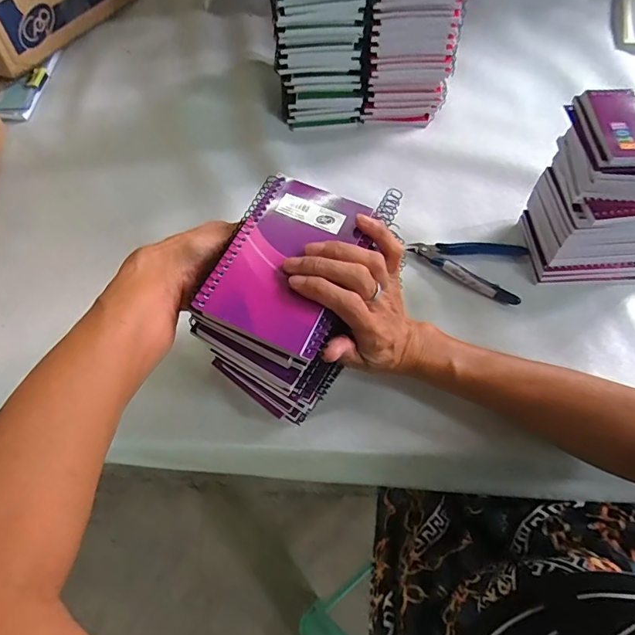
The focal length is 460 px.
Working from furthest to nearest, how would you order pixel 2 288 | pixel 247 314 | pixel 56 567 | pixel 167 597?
pixel 167 597 > pixel 2 288 > pixel 247 314 > pixel 56 567

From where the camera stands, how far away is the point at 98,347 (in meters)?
0.253

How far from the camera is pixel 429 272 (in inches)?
18.92

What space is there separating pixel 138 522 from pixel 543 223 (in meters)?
1.121

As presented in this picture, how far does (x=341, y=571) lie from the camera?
3.643 feet

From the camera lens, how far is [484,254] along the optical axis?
48.9cm

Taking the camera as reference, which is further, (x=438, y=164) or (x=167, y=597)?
(x=167, y=597)

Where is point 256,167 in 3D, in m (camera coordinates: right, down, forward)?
(-0.074, -0.180, 0.541)

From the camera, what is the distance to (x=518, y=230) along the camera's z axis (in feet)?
1.676

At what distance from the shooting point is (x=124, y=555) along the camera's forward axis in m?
1.102

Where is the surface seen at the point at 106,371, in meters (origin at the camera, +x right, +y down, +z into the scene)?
(-0.118, 0.030, 0.251)

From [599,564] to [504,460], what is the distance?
117 mm

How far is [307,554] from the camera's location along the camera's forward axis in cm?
112.2

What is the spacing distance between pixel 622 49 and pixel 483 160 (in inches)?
12.04

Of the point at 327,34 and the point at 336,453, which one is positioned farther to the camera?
the point at 327,34

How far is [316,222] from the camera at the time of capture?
33.7 cm

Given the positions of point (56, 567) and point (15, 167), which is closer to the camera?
point (56, 567)

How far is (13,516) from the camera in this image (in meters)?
0.181

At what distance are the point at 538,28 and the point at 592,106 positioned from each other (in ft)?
1.261

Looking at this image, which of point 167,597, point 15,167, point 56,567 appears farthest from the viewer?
point 167,597

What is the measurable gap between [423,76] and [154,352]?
446 mm

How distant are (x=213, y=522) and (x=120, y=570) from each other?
9.39 inches

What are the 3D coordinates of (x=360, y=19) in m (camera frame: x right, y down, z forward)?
(0.043, -0.302, 0.462)
